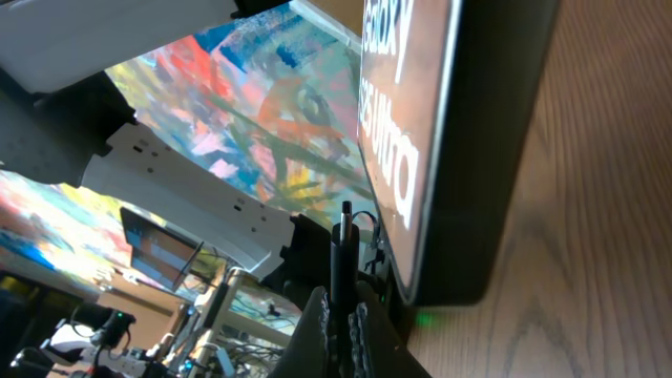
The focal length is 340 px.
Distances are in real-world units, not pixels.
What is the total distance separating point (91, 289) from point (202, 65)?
4.70 metres

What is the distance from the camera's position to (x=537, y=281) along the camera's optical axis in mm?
278

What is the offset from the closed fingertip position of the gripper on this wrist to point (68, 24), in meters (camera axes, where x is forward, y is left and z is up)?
(0.109, 0.159, 0.133)

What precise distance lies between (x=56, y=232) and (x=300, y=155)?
3.13m

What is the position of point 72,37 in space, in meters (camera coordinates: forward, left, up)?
(0.209, 0.161, 0.093)

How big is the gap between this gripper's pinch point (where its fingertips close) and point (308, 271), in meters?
0.27

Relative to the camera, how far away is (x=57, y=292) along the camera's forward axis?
15.987ft

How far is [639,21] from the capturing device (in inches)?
12.25

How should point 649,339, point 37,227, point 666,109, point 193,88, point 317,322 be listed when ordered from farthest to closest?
1. point 37,227
2. point 193,88
3. point 666,109
4. point 649,339
5. point 317,322

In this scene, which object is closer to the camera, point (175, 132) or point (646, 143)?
point (646, 143)

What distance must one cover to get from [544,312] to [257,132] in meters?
1.02

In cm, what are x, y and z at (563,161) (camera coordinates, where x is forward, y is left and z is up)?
(31.2, -21.2, 2.4)

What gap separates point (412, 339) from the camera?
1.241 feet

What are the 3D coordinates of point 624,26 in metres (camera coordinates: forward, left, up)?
(0.324, -0.279, 0.154)

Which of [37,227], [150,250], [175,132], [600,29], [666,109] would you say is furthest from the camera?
[37,227]

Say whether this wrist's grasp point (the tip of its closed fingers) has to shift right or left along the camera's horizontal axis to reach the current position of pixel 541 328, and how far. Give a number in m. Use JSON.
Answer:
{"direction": "right", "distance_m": 0.159}

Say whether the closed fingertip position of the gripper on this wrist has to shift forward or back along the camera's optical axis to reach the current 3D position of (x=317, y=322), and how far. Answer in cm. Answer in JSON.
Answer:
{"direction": "back", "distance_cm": 1.9}

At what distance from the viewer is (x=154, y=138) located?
31.7cm

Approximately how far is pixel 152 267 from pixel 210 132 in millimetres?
1416

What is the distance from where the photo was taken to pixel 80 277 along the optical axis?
424.9 centimetres

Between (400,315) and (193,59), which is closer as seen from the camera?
(400,315)

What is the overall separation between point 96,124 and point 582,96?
1.468 feet

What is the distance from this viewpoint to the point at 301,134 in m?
1.10

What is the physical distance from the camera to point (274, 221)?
1.166ft

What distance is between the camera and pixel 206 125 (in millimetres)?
1190

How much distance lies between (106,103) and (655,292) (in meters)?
0.43

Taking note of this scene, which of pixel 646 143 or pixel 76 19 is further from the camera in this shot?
pixel 646 143
